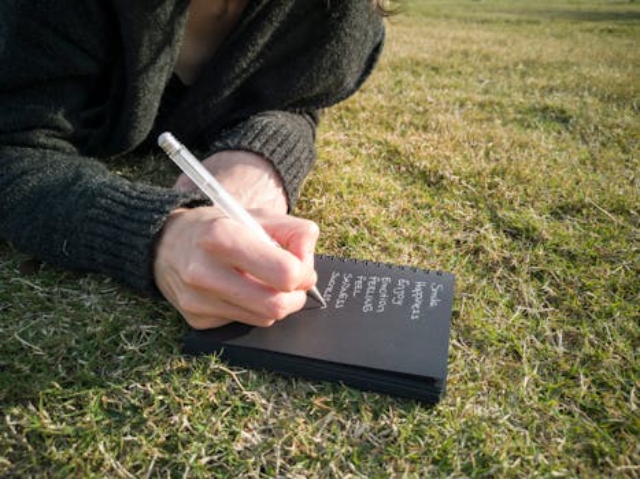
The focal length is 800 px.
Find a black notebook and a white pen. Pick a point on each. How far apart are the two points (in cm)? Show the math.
Black notebook: pixel (354, 330), depth ≈ 47.5 cm
White pen: pixel (217, 192), depth ≈ 47.5 cm
Offset in the image plane ≈ 11.5 cm
Depth offset = 47.5 − 47.5 = 0.0 cm
Straight-line distance = √(offset in the image plane² + depth offset²) = √(11.5² + 0.0²) = 11.5 cm
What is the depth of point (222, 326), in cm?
47.9
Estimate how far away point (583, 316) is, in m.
0.527
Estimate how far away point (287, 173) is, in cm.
59.9
